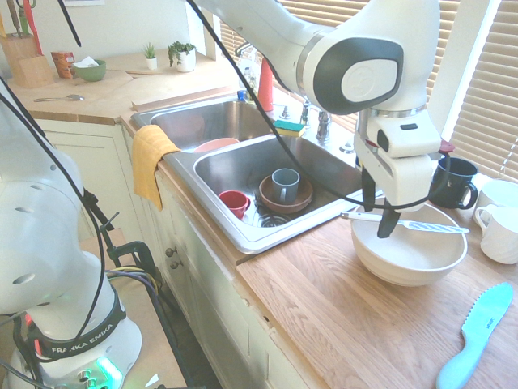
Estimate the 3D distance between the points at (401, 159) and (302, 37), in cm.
19.5
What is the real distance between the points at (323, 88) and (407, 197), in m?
0.180
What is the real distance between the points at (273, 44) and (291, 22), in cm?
3.6
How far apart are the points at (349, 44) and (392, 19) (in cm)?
6.1
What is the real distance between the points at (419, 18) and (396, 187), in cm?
19.4
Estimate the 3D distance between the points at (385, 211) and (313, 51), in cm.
26.1
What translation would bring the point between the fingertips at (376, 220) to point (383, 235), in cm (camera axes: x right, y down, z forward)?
-0.5, 2.1, -4.3
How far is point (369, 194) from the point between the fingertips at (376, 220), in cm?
4.9
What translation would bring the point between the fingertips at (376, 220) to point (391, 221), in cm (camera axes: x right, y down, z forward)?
-0.2, -0.3, -6.6
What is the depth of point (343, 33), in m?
0.344
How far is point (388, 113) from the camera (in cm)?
41.1
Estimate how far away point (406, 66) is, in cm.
37.4
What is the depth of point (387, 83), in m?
0.360
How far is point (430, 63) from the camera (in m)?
0.382
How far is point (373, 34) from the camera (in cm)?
34.5
